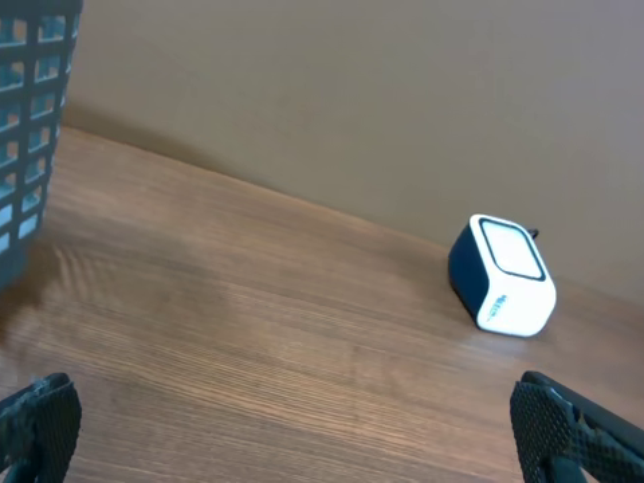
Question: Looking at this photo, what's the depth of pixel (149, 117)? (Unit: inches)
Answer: The depth is 22.6 in.

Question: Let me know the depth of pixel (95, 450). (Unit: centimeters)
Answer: It's roughly 23.4 cm from the lens.

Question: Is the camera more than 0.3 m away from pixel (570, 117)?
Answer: yes

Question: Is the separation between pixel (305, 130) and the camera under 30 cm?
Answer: no

